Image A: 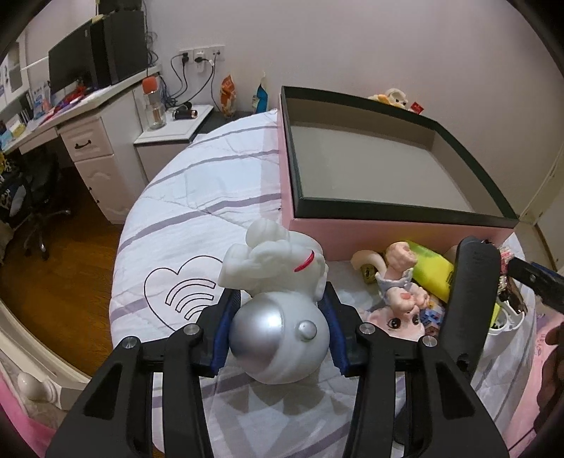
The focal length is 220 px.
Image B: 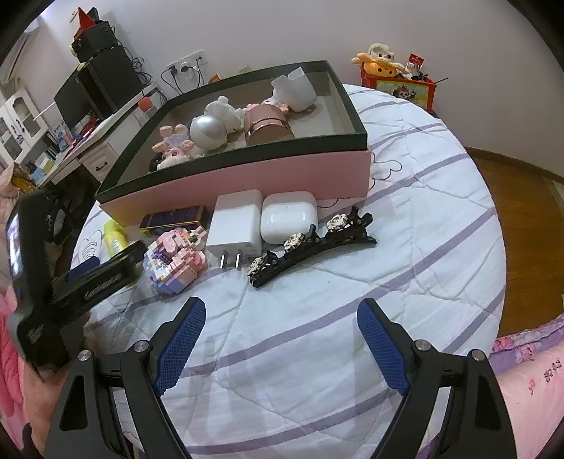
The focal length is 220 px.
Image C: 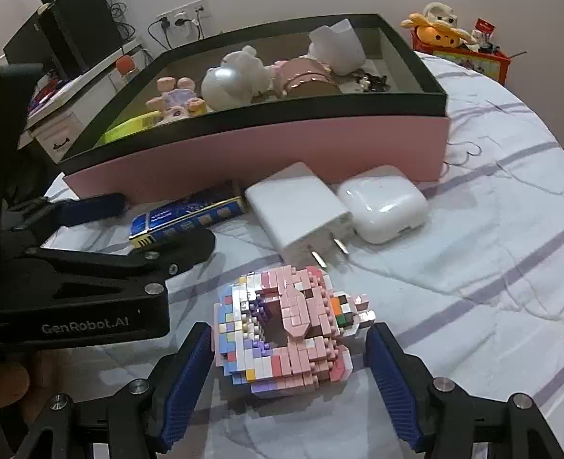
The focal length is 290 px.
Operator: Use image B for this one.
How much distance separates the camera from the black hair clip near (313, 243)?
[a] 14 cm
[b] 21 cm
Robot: [a] 14 cm
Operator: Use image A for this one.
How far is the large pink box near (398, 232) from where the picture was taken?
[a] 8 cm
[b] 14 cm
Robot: [b] 14 cm
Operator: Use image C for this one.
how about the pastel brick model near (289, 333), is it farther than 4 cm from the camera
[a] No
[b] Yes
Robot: [b] Yes
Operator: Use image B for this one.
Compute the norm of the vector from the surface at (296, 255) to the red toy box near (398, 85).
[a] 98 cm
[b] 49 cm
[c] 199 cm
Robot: [a] 98 cm
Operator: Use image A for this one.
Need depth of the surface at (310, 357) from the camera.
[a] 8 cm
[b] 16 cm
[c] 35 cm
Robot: [a] 8 cm
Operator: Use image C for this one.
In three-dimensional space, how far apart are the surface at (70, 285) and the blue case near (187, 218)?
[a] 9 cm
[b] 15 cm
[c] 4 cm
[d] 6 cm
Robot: [a] 9 cm
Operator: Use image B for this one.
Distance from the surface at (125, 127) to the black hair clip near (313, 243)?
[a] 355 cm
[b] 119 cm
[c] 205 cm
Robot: [b] 119 cm
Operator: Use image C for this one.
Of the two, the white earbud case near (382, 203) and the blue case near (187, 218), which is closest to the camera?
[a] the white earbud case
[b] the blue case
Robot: [a] the white earbud case
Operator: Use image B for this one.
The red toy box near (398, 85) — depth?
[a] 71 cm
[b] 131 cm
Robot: [a] 71 cm
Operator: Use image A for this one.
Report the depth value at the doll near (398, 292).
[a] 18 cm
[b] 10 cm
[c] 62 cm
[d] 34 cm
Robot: [b] 10 cm
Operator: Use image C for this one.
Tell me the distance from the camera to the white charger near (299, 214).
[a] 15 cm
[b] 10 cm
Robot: [a] 15 cm
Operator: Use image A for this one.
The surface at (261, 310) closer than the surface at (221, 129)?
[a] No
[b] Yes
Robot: [b] Yes
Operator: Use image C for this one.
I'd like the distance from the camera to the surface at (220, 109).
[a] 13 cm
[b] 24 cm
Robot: [b] 24 cm
